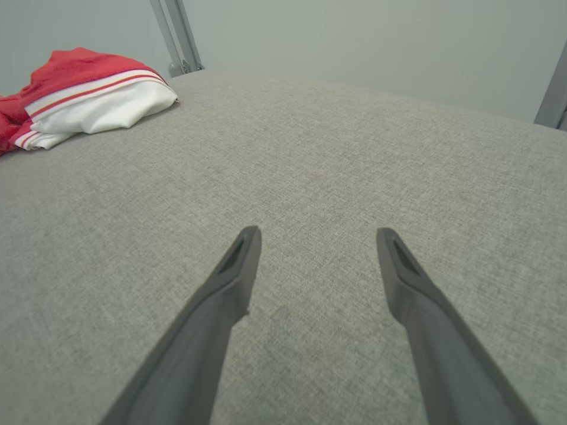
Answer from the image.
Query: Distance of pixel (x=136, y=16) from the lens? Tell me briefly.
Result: 86.6 cm from the camera.
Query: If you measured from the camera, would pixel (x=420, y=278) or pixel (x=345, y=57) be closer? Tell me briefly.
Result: It's pixel (x=420, y=278).
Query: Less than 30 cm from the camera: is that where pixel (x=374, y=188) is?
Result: yes
